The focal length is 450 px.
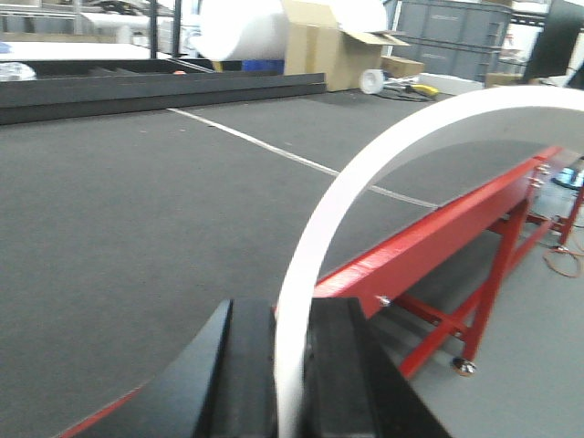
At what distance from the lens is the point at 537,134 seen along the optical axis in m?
0.156

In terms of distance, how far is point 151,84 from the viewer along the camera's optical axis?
1.297 m

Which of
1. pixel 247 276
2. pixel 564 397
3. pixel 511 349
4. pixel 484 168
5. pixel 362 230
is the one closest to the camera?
pixel 247 276

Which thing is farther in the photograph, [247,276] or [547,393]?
[547,393]

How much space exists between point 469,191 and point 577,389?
0.941 m

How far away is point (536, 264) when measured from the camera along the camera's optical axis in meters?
2.152

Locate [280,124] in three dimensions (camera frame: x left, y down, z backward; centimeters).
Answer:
(-0.1, -22.4, -131.0)

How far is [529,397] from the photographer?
1375mm

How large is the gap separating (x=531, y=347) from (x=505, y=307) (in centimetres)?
23.9

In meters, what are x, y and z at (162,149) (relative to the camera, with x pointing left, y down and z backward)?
(0.265, -0.118, -1.019)

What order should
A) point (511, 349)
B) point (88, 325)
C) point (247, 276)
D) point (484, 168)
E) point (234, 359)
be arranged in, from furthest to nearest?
1. point (511, 349)
2. point (484, 168)
3. point (247, 276)
4. point (88, 325)
5. point (234, 359)

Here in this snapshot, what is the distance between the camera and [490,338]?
5.300 feet

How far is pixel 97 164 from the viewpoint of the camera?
0.897 meters

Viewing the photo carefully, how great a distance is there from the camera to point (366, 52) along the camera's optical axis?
1.927m

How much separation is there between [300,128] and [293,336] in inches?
48.07

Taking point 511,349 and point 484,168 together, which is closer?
point 484,168

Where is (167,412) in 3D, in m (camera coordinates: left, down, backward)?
(0.019, 0.035, -0.075)

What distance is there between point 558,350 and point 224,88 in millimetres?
1458

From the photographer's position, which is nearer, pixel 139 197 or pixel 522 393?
pixel 139 197

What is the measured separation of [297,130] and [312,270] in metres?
1.164

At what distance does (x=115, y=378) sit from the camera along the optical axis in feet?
1.392

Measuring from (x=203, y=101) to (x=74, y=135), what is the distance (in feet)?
1.570

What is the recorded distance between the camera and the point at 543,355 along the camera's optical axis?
1.555 meters
